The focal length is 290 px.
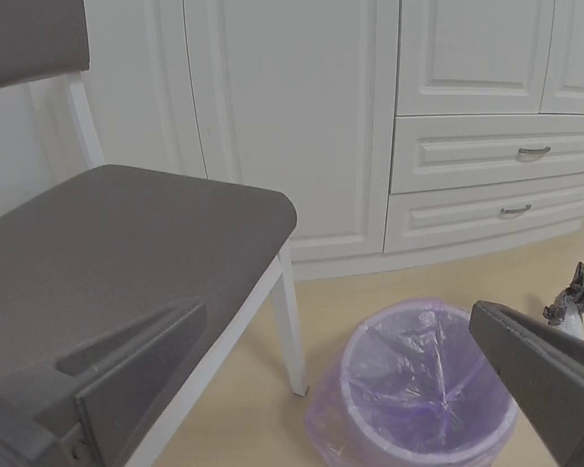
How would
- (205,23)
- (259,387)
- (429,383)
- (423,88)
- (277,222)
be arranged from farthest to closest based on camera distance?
(259,387) → (423,88) → (205,23) → (429,383) → (277,222)

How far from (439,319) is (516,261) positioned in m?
0.575

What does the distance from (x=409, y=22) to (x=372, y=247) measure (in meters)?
0.534

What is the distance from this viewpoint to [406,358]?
38.7 centimetres

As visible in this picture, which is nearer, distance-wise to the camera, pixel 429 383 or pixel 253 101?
pixel 429 383

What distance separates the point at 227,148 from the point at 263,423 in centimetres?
53.5

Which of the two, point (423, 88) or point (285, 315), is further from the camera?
point (423, 88)

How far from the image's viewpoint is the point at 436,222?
708mm

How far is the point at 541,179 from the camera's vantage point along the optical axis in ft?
2.069

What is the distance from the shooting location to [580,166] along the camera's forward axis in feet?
1.998

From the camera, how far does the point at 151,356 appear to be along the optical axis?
0.077 m

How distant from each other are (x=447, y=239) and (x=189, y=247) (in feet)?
2.310

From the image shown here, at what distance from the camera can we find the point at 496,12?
39.2cm

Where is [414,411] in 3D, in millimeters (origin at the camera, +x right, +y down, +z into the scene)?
(149, 241, 350)

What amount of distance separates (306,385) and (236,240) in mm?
415

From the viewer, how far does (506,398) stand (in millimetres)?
298

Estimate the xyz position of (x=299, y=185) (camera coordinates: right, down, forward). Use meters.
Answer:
(0.015, -0.102, 0.633)

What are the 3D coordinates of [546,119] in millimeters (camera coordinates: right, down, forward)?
(631, -252, 525)

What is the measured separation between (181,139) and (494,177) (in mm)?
738

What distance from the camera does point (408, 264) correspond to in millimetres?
800

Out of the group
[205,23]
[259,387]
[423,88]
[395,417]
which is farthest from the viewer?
[259,387]

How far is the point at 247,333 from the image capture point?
0.705 meters

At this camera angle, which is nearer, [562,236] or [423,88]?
[423,88]
